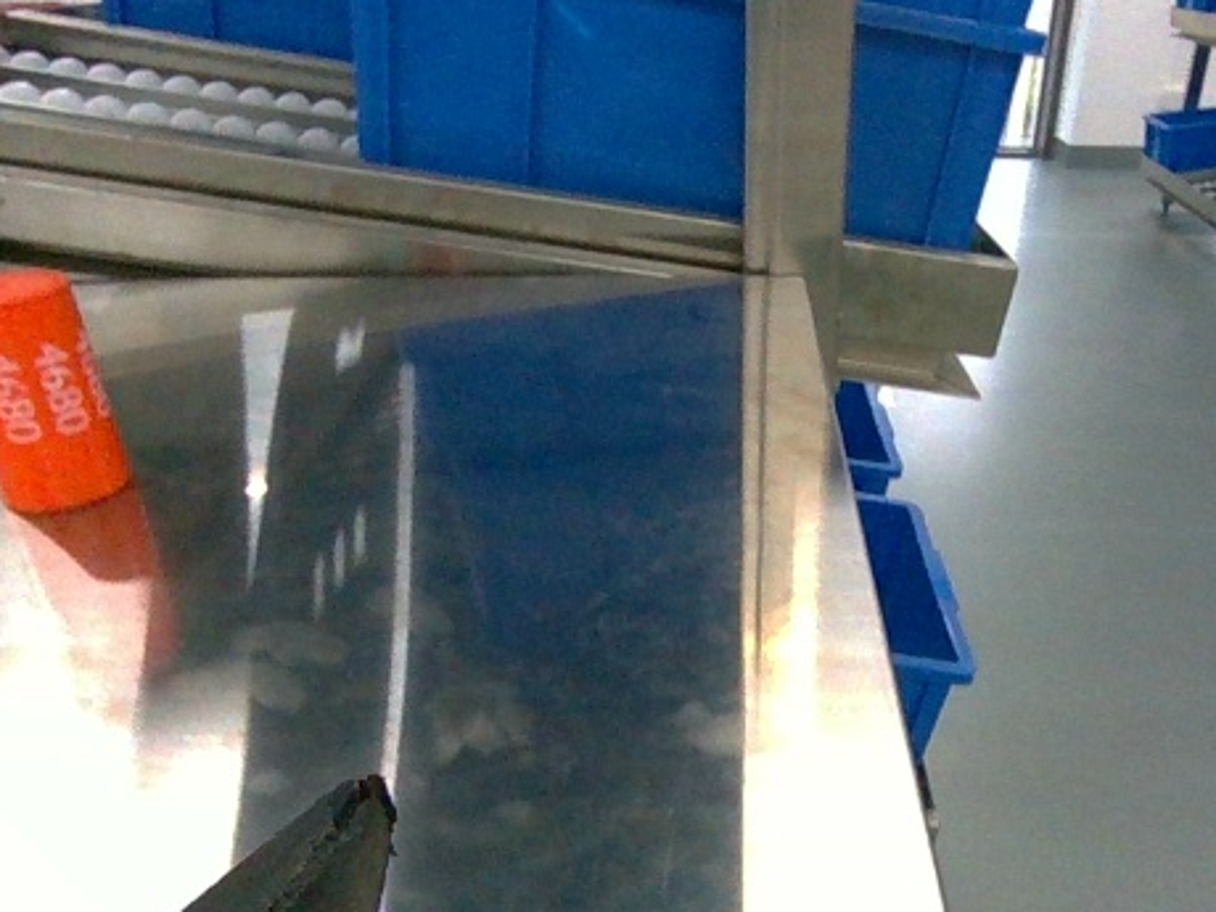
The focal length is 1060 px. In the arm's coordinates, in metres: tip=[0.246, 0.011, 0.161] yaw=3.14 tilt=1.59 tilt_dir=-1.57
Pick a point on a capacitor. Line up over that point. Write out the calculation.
Capacitor: at (27, 392)
Spot straight below the gripper: below the picture
Offset right in the picture ≈ -0.269 m
Offset up in the picture ≈ 0.294 m
Picture right, in the arm's axes = (cos(yaw), sin(yaw)) = (cos(3.14), sin(3.14)) = (-1.000, 0.002)
Picture up, in the arm's axes = (-sin(yaw), cos(yaw)) = (-0.002, -1.000)
Move = offset right * picture right + offset up * picture up = -0.269 * (-1.000, 0.002) + 0.294 * (-0.002, -1.000) = (0.268, -0.295) m
New position = tip + move = (0.246, 0.011) + (0.268, -0.295) = (0.514, -0.284) m
Distance to move = sqrt(0.268^2 + (-0.295)^2) = 0.399 m
Lined up before the move (within 0.02 m)? 0.399 >= 0.02, so no
